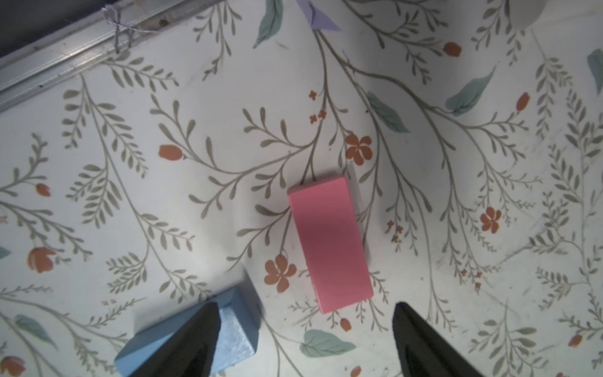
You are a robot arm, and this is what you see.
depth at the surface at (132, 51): 10 cm.
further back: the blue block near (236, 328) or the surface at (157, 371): The blue block near (236, 328).
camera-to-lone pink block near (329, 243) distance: 10 cm.
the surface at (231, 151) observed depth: 11 cm.
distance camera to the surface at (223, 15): 10 cm.
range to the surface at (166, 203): 11 cm.
